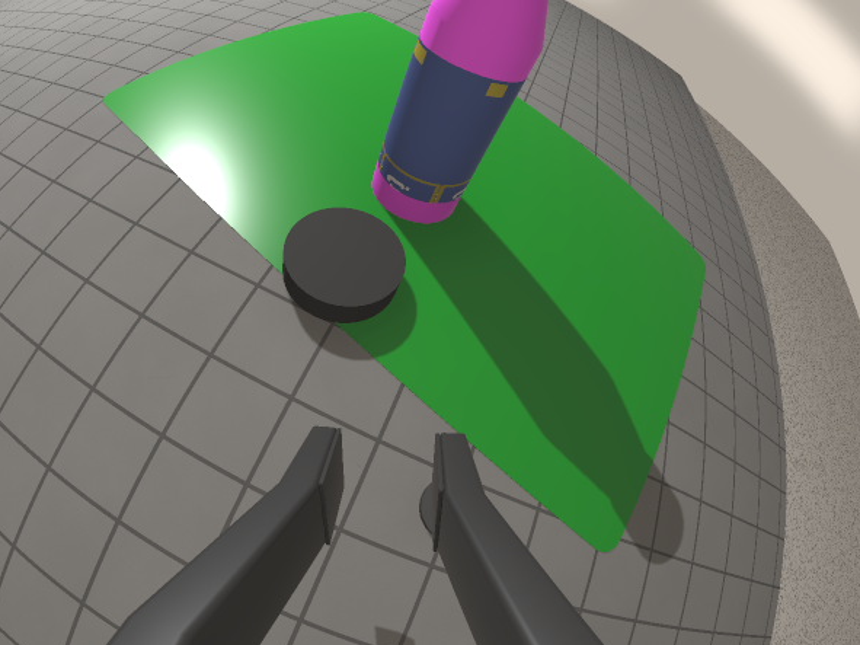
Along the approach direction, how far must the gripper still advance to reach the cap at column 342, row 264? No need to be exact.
It's 8 cm.
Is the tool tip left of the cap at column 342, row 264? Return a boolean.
False
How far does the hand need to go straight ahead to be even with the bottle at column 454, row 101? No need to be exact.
That'd be 8 cm.
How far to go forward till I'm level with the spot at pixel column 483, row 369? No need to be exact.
Approx. 8 cm.
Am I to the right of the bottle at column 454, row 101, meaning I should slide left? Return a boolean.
False
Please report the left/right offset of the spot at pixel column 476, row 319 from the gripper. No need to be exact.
Around 3 cm right.
